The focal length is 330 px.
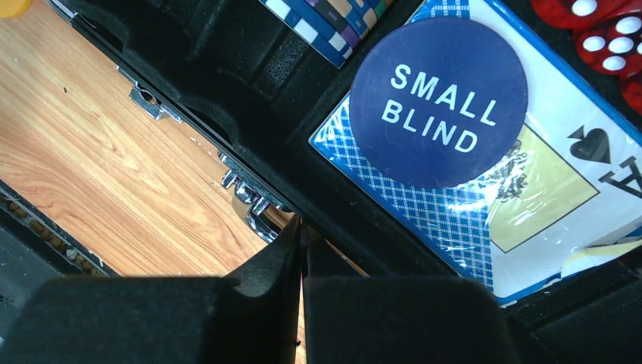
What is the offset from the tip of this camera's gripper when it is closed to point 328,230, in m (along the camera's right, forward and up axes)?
(0.009, -0.045, 0.003)

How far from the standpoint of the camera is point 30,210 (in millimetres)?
236

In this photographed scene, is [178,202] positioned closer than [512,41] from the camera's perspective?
No

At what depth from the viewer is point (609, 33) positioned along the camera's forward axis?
0.081 metres

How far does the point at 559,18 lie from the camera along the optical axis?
8.3 cm

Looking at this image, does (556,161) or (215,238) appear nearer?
(556,161)

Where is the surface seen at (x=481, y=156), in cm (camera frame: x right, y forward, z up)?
(4.7, 9.3, 0.7)

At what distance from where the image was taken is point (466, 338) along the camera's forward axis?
3.1 centimetres

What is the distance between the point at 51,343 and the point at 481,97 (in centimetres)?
9.7

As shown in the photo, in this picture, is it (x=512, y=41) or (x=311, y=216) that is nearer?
(x=512, y=41)

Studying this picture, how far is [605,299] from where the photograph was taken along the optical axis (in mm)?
124

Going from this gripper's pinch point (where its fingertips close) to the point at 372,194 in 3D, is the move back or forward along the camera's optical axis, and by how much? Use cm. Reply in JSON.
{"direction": "back", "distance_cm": 3.8}

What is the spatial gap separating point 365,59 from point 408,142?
27 mm

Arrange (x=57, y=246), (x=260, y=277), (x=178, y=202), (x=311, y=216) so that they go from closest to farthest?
(x=260, y=277), (x=311, y=216), (x=178, y=202), (x=57, y=246)

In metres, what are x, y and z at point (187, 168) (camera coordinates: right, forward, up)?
(-0.065, 0.162, 0.006)

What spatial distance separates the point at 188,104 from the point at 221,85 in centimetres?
1.7

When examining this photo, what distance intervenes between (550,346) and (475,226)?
79mm

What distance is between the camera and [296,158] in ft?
0.367

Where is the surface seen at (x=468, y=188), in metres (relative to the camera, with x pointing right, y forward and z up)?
(0.046, 0.100, -0.003)

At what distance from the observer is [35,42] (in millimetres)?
155

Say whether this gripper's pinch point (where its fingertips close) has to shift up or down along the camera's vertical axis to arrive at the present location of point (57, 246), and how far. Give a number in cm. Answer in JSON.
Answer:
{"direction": "down", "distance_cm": 2.9}

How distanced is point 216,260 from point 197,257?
12 mm

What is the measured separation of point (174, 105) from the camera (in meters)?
0.105

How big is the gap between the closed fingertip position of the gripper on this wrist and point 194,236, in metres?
0.069

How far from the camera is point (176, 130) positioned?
154mm

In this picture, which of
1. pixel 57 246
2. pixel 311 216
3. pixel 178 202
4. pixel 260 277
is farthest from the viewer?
pixel 57 246

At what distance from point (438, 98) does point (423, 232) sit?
46 millimetres
